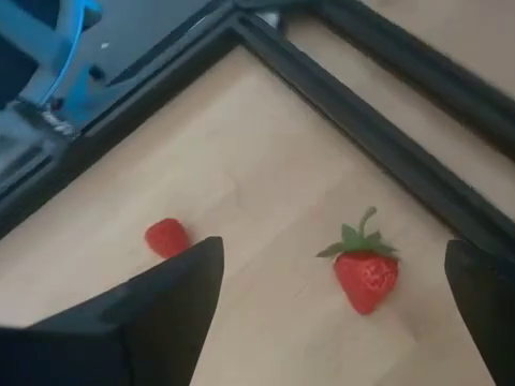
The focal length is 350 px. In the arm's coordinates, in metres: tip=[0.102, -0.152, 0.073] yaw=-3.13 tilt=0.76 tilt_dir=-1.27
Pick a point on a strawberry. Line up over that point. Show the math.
Strawberry: at (365, 272)
Spot straight below the gripper: (368, 282)
Error right in the image ≈ -0.001 m
Error up in the image ≈ 0.005 m
Image right, in the arm's axes = (cos(yaw), sin(yaw)) = (cos(-3.13), sin(-3.13)) = (-1.000, -0.012)
Image up, in the arm's axes = (-sin(yaw), cos(yaw)) = (0.012, -1.000)
Move = error right * image right + error up * image up = -0.001 * (-1.000, -0.012) + 0.005 * (0.012, -1.000) = (0.001, -0.005) m
Goal = tip + move = (0.102, -0.152) + (0.001, -0.005) = (0.103, -0.157) m
Distance to move = sqrt(0.001^2 + (-0.005)^2) = 0.005 m
Lined up already (within 0.02 m)? 0.005 < 0.02, so yes
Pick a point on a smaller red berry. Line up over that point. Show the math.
Smaller red berry: at (166, 236)
Spot straight below the gripper: (368, 282)
Error right in the image ≈ -0.127 m
Error up in the image ≈ 0.032 m
Image right, in the arm's axes = (cos(yaw), sin(yaw)) = (cos(-3.13), sin(-3.13)) = (-1.000, -0.012)
Image up, in the arm's axes = (-sin(yaw), cos(yaw)) = (0.012, -1.000)
Move = error right * image right + error up * image up = -0.127 * (-1.000, -0.012) + 0.032 * (0.012, -1.000) = (0.127, -0.030) m
Goal = tip + move = (0.102, -0.152) + (0.127, -0.030) = (0.229, -0.182) m
Distance to move = sqrt(0.127^2 + (-0.030)^2) = 0.130 m
Lined up already (within 0.02 m)? 0.130 >= 0.02, so no
